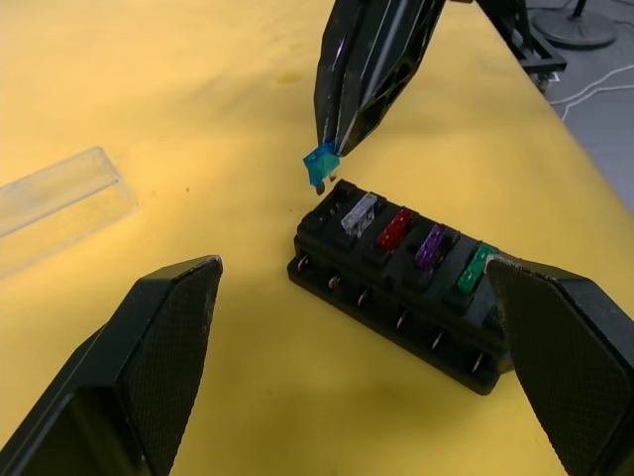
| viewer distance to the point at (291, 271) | 17.3 centimeters |
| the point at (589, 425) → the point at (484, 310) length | 7.2 centimeters |
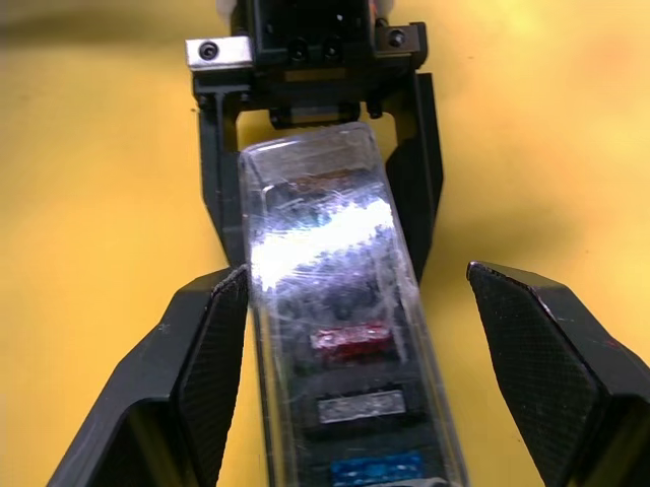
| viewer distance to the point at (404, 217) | 12.5 centimeters |
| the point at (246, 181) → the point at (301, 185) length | 1.6 centimeters |
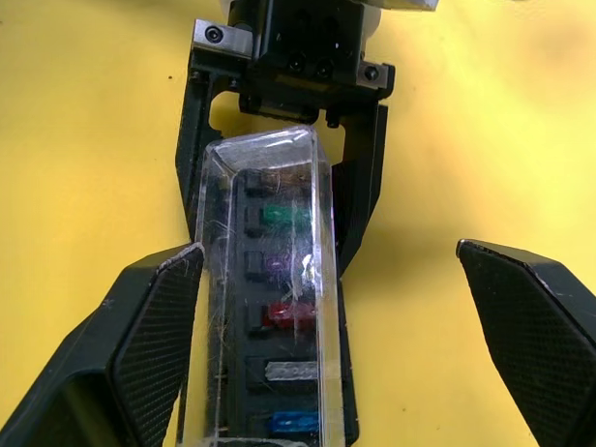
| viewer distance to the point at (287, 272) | 11.7 centimeters |
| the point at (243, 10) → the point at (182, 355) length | 11.4 centimeters |
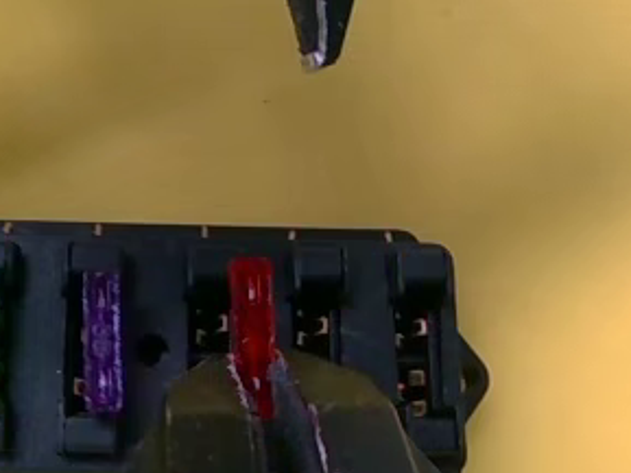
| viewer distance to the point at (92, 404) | 11.6 centimeters |
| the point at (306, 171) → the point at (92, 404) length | 6.0 centimeters |
